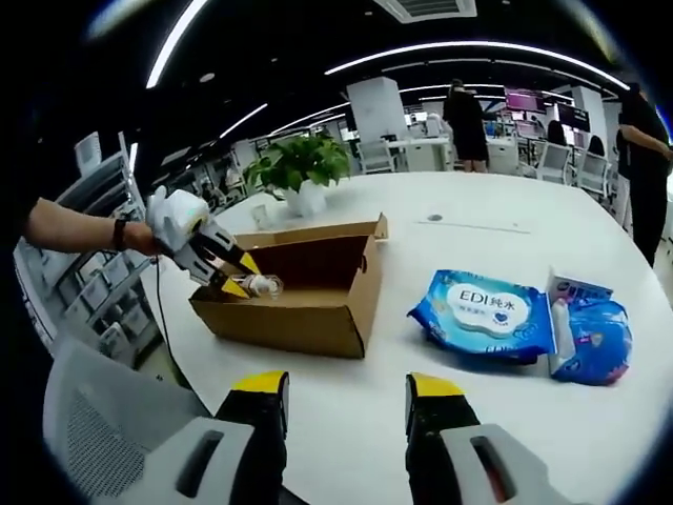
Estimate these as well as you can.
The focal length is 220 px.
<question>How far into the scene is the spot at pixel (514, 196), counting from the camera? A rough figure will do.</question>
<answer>561 millimeters</answer>
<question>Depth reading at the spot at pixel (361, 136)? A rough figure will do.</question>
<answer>4796 millimeters</answer>
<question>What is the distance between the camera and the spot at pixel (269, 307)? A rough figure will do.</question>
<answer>243 millimeters</answer>
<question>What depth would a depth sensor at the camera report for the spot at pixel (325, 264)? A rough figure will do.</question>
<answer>383 millimeters</answer>
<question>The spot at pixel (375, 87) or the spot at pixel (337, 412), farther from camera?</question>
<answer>the spot at pixel (375, 87)</answer>
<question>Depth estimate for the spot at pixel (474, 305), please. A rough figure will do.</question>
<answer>236 millimeters</answer>
